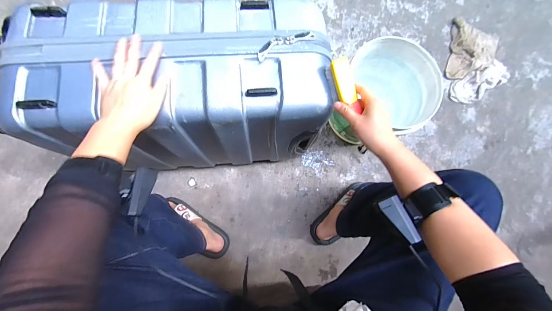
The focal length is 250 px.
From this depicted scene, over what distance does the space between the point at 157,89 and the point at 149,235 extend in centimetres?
25.3

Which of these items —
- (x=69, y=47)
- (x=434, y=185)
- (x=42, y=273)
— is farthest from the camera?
(x=69, y=47)

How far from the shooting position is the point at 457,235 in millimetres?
306

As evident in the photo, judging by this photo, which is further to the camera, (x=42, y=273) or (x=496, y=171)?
(x=496, y=171)

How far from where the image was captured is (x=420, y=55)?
687 millimetres

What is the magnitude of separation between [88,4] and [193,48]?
0.206m

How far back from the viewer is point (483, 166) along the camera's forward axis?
91.1cm

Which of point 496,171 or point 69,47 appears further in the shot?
point 496,171

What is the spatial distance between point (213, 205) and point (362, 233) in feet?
1.527

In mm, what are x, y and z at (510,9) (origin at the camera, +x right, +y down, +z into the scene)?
(929, -578, 988)

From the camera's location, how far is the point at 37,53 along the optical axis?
1.359 ft

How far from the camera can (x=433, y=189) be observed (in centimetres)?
33.4

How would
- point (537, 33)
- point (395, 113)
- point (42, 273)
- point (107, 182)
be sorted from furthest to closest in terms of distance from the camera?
point (537, 33), point (395, 113), point (107, 182), point (42, 273)

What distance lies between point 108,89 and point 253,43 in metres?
0.244

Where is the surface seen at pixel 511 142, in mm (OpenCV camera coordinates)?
(883, -49, 932)

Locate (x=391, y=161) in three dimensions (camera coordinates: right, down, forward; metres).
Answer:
(0.171, 0.009, 0.369)

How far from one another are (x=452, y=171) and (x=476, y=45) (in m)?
0.823

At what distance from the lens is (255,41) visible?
1.436 ft

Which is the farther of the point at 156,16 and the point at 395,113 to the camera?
the point at 395,113

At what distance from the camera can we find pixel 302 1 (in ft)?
1.542

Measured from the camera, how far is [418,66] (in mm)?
713

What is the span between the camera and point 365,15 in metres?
0.967

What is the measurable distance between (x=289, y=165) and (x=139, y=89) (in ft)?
1.843
